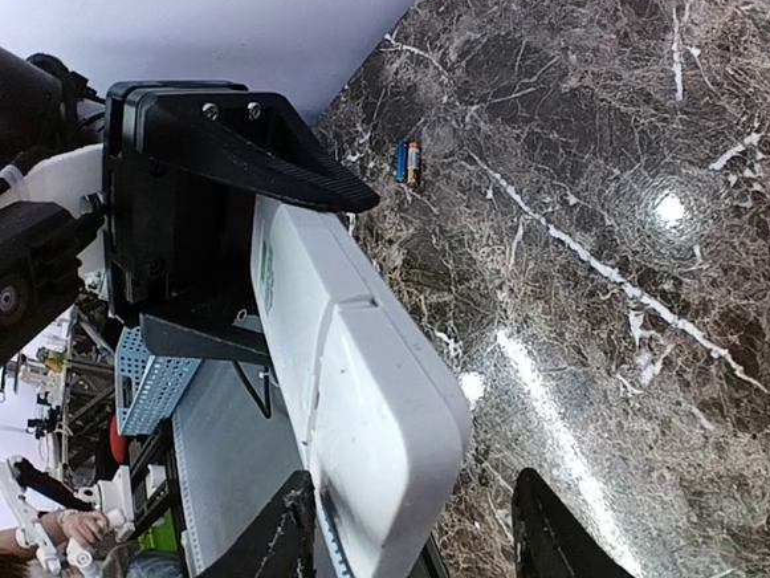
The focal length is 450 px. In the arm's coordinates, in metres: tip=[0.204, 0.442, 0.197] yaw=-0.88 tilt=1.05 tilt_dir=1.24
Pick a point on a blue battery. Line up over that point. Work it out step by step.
Blue battery: at (402, 146)
Where the gripper would land: (413, 491)
Error right in the image ≈ -0.169 m
Error up in the image ≈ 0.272 m
Image right, in the arm's axes = (cos(yaw), sin(yaw)) = (cos(-0.88), sin(-0.88)) = (0.637, -0.771)
Image up, in the arm's axes = (-sin(yaw), cos(yaw)) = (0.771, 0.637)
Move = error right * image right + error up * image up = -0.169 * (0.637, -0.771) + 0.272 * (0.771, 0.637) = (0.102, 0.304) m
New position = tip + move = (0.204, 0.442) + (0.102, 0.304) = (0.306, 0.746) m
Distance to move = sqrt(0.102^2 + 0.304^2) = 0.321 m
Already lined up (within 0.02 m)? 0.321 >= 0.02, so no
